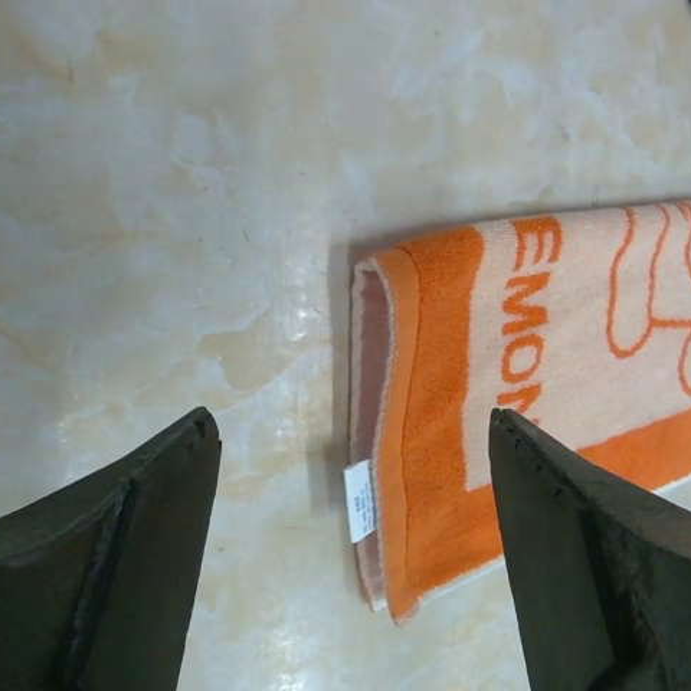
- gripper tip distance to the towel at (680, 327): 27.2 cm
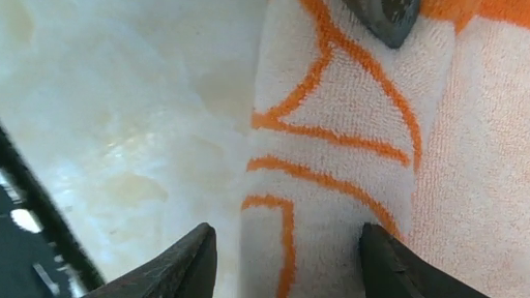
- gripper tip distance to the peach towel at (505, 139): 10.2 cm
